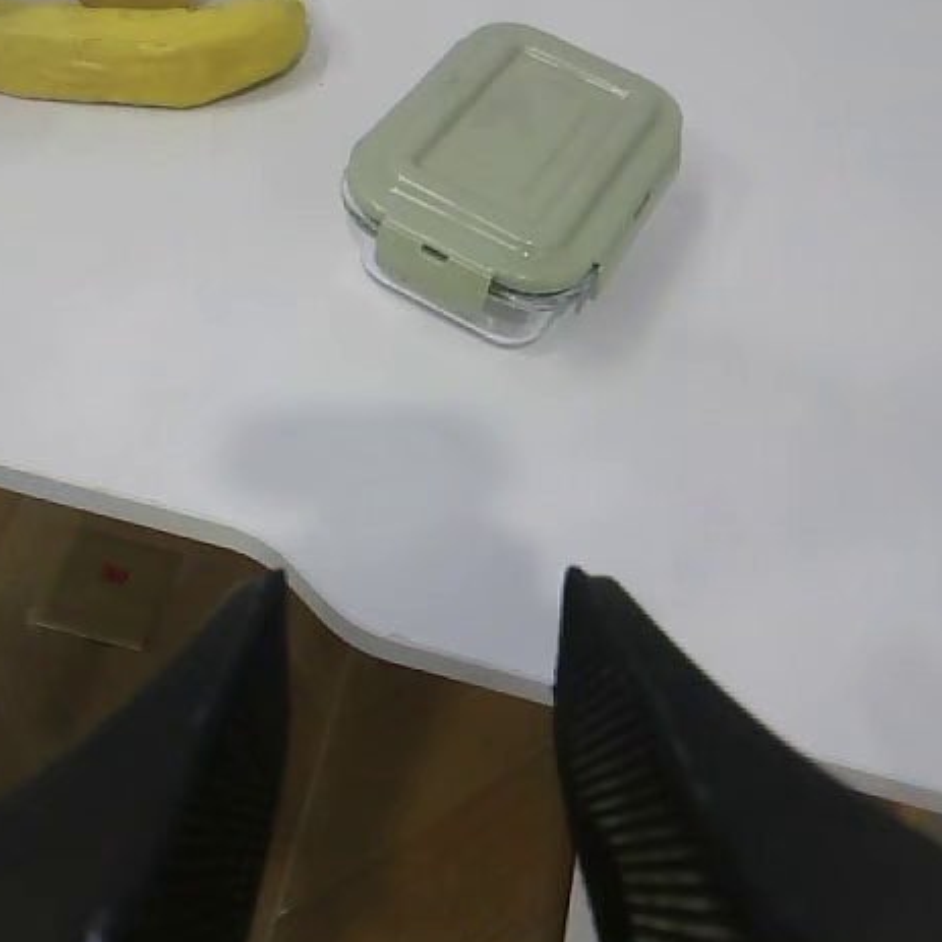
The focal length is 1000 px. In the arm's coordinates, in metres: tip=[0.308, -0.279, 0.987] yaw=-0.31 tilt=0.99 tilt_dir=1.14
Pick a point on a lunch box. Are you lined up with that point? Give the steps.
Lunch box: at (513, 173)
Going straight down, the gripper lands at: (287, 891)
Offset right in the picture ≈ 0.066 m
Offset up in the picture ≈ 0.245 m
Picture right, in the arm's axes = (cos(yaw), sin(yaw)) = (cos(-0.31), sin(-0.31)) = (0.952, -0.305)
Picture up, in the arm's axes = (-sin(yaw), cos(yaw)) = (0.305, 0.952)
Move = offset right · picture right + offset up · picture up = 0.066 · (0.952, -0.305) + 0.245 · (0.305, 0.952) = (0.138, 0.213) m
Goal = tip + move = (0.308, -0.279) + (0.138, 0.213) = (0.446, -0.066) m
Length of the move = √(0.138² + 0.213²) = 0.254 m
Lined up (within 0.02 m)? 0.254 ≥ 0.02, so no
